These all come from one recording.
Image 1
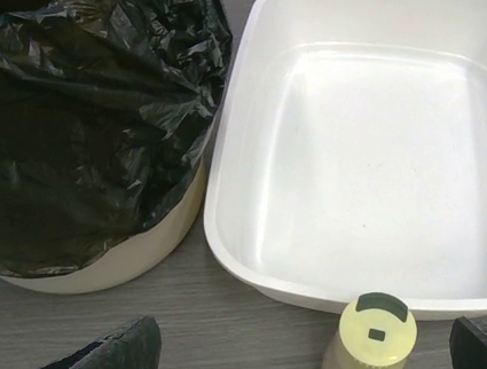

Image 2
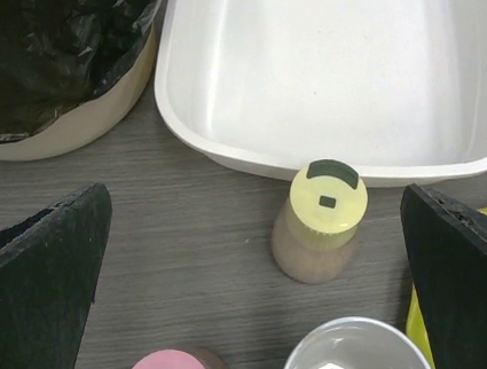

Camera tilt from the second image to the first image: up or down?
up
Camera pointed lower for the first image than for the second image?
no
